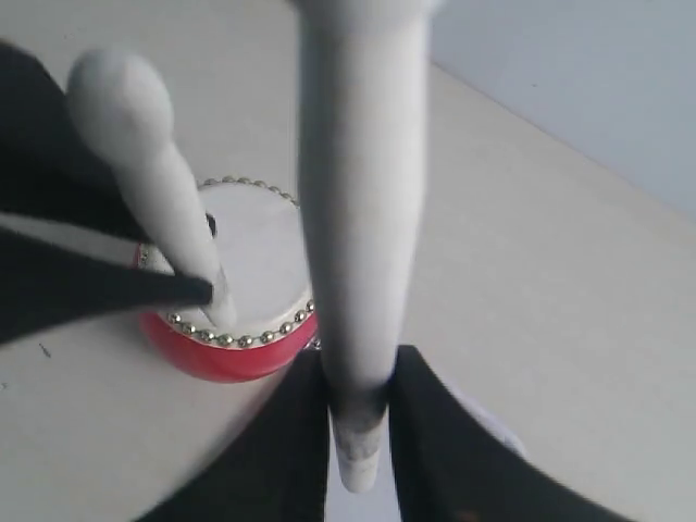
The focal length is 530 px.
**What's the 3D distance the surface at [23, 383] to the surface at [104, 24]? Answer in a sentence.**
The distance separating the surface at [23, 383] and the surface at [104, 24] is roughly 36.9 cm.

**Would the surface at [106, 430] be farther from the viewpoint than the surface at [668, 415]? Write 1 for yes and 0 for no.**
0

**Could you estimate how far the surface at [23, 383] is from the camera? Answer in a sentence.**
The camera is separated from the surface at [23, 383] by 38.7 cm.

